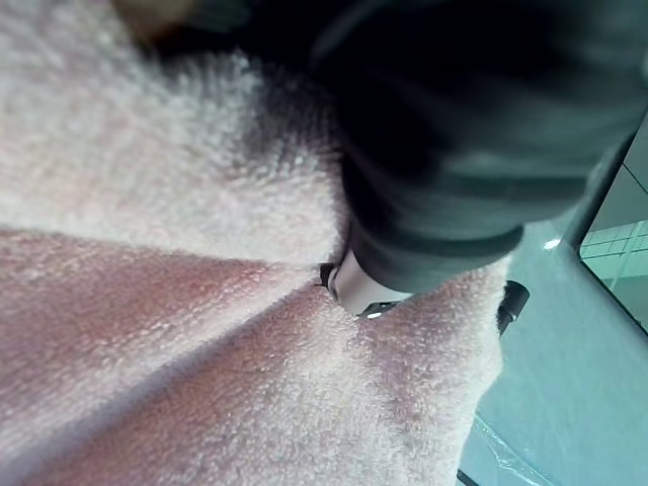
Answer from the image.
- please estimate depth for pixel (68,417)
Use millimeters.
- Around 100 millimeters.
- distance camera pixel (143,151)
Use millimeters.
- The depth is 76 millimeters.
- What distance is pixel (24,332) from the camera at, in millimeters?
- 97 millimeters, roughly.
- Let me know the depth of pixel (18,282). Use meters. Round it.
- Maybe 0.09 meters.
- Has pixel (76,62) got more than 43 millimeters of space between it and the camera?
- Yes.
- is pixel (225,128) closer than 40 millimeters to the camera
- No.
